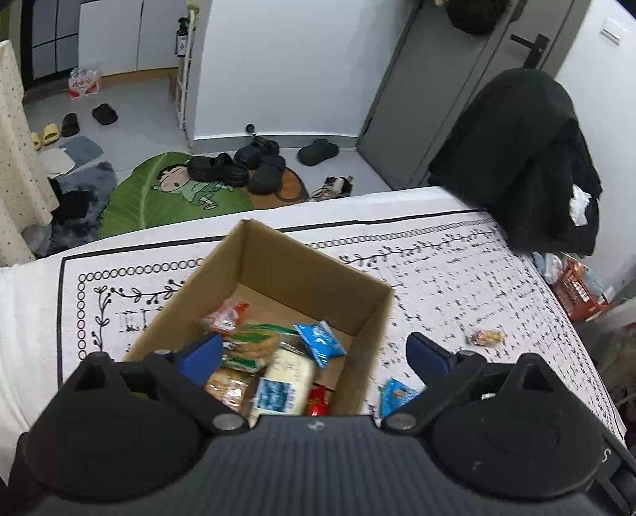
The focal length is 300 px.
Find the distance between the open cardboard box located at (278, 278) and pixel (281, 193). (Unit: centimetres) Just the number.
88.8
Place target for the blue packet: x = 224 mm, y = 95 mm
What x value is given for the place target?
224 mm
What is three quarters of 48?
It is 36
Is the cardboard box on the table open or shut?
Open
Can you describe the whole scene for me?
A cardboard box holding several packaged items sits on a table covered with a white cloth printed in black, with a couple of small packets lying outside it. Black robot or gripper parts fill the bottom of the view. Behind the table are shoes and mats on the floor, a grey door and something covered in dark fabric.
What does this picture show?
It shows a robot or gripper's view of a table with a box of packaged snacks on it, in a room with shoes and mats on the floor behind.
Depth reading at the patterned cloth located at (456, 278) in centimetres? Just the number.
40.7
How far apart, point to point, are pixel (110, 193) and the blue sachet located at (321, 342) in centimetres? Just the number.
102.7
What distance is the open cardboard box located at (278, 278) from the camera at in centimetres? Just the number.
28.5
